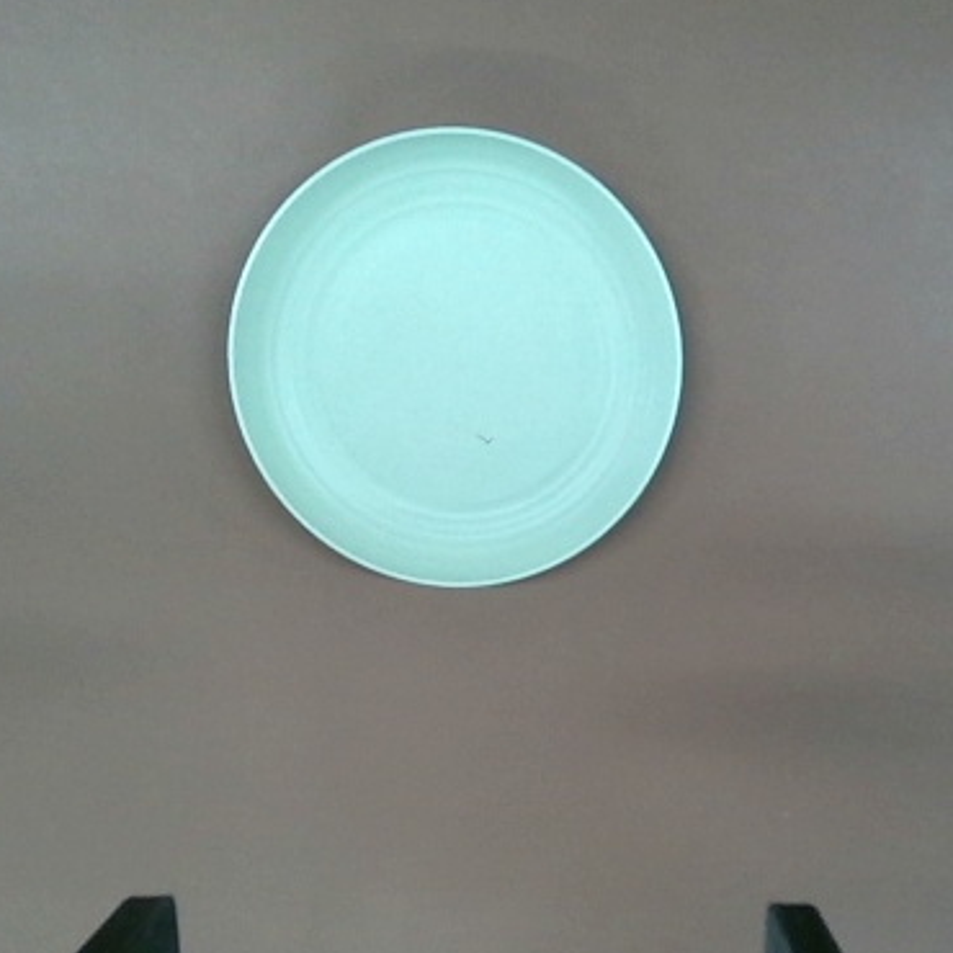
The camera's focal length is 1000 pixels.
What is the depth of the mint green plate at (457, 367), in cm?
49.9
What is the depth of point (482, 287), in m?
0.507
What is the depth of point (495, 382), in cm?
51.9
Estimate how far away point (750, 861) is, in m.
0.596
